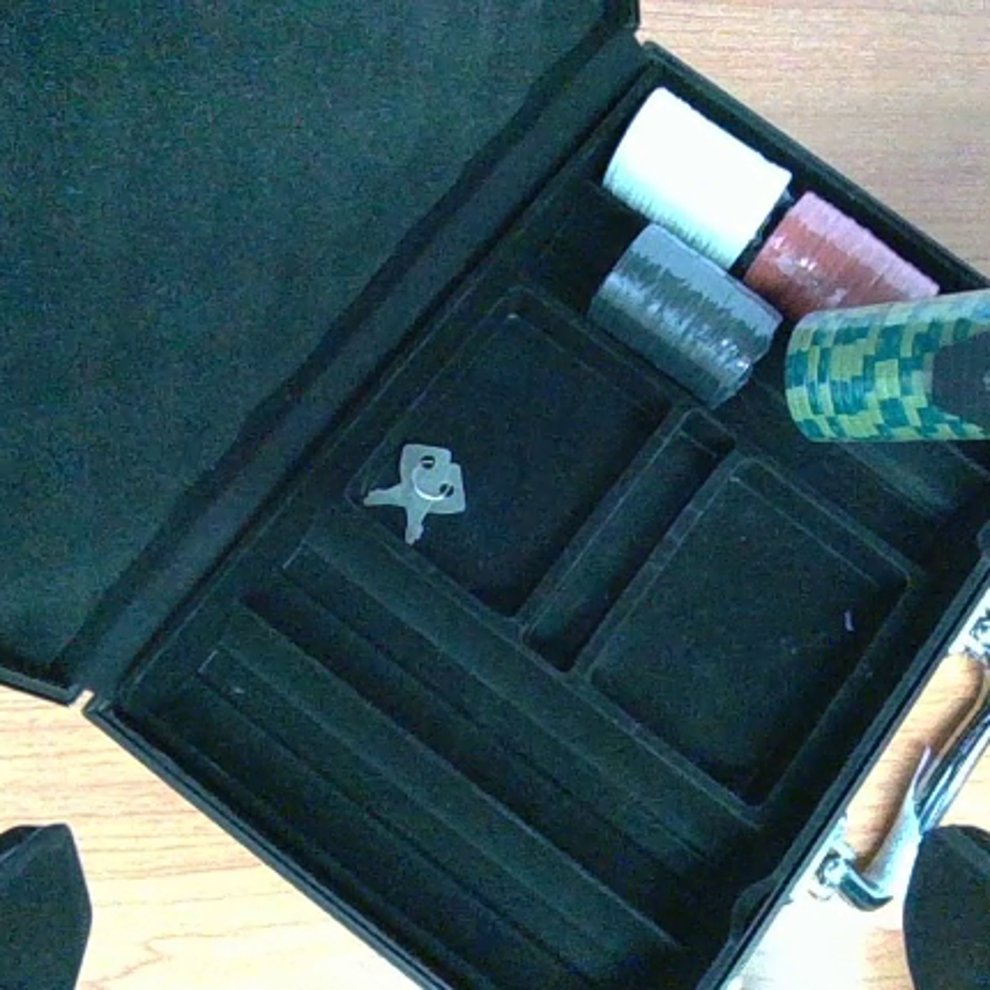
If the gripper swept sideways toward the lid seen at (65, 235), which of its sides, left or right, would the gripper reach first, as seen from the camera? right
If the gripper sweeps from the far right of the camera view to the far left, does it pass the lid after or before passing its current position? after
